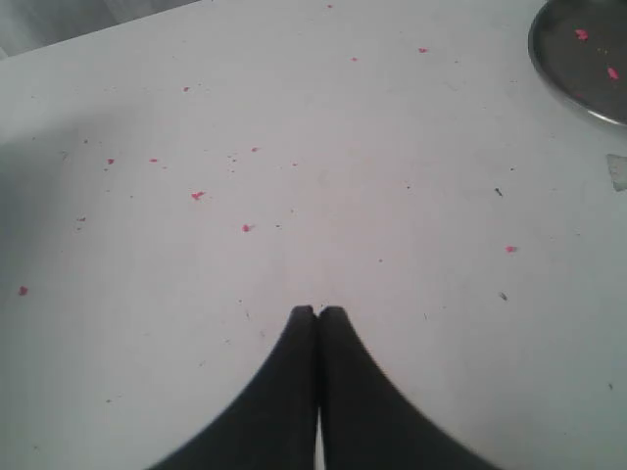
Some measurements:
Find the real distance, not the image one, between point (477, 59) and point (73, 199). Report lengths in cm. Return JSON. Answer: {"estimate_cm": 36.0}
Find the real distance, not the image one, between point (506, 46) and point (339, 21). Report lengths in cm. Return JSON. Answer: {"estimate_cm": 18.7}
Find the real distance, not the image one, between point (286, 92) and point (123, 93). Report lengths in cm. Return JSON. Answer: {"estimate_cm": 19.8}
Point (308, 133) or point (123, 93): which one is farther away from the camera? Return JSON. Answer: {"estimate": "point (123, 93)"}
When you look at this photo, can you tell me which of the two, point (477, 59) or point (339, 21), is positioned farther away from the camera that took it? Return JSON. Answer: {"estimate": "point (339, 21)"}
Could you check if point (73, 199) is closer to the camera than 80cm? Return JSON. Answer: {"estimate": true}
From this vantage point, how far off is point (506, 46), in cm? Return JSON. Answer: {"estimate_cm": 40.9}
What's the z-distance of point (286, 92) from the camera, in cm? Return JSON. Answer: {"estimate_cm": 44.8}
